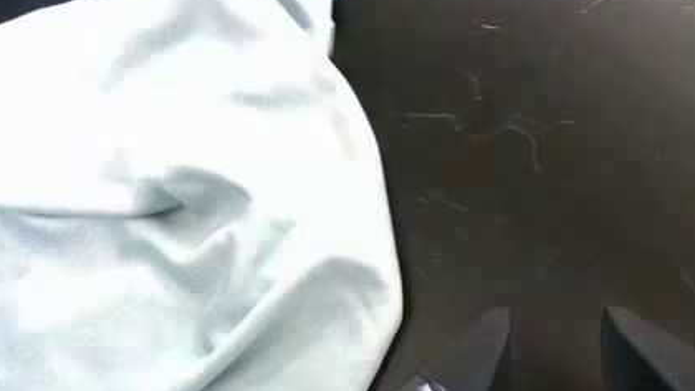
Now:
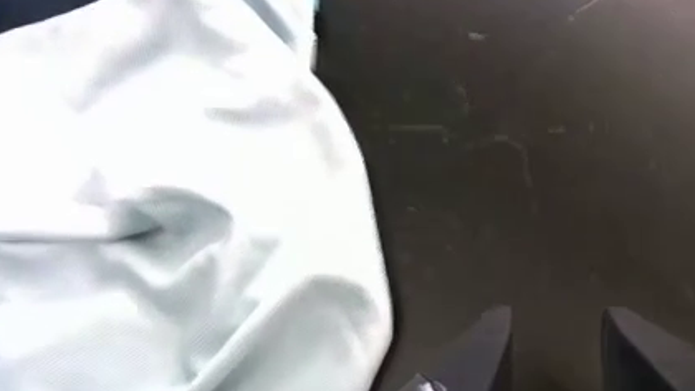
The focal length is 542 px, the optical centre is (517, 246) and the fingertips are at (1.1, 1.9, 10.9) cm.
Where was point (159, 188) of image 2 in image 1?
[182, 167]
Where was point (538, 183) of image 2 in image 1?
[547, 172]
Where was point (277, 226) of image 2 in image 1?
[294, 207]
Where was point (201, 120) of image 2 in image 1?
[222, 103]
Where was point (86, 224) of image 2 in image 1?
[112, 201]
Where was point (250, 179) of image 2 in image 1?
[268, 162]
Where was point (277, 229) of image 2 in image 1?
[294, 211]
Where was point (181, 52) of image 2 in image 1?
[204, 35]
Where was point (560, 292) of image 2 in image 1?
[564, 281]
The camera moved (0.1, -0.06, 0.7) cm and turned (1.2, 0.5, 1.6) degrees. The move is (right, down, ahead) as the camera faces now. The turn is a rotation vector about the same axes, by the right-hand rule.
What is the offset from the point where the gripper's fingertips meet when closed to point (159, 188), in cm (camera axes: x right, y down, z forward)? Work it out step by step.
Same point in image 1: (182, 167)
Lens distortion: small
Corrected for the turn = (182, 167) rotated by (-1.2, -0.5, -1.6) degrees = (174, 188)
Disparity in x = 174 − 159 = 15 px
Pixels from centre = 174 − 517 = -343 px
Depth = (focal length × move right − pixels from centre × move ahead) / disparity = (542 × 0.1 − (-343) × 0.7) / 15 = (54.2 − (-240.1)) / 15 = 294.3 / 15 = 19.6 cm
Right of the camera ≈ -13.1 cm
Down from the camera ≈ -2.1 cm
Offset = (right, down, depth) − fingertips = (-13.1, -2.1, 19.6) − (1.1, 1.9, 10.9) = (-14.2, -4.0, 8.7) cm
Would closing now pinch that exact spot? no
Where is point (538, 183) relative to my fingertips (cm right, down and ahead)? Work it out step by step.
Same point in image 1: (547, 172)
Lens distortion: small
Corrected for the turn = (547, 172) rotated by (-1.2, -0.5, -1.6) degrees = (540, 183)
Disparity in x = 540 − 538 = 2 px, too small to triangulate
Estimated depth ≈ 22.5 cm
Right of the camera = (x − centre x) × depth / focal length = (538 − 517) × 22.5 / 542 = 0.9 cm
Down from the camera = (y − centre y) × depth / focal length = (183 − 246) × 22.5 / 542 = -2.6 cm
Offset = (right, down, depth) − fingertips = (0.9, -2.6, 22.5) − (1.1, 1.9, 10.9) = (-0.2, -4.5, 11.6) cm
Would closing now pinch that exact spot? no
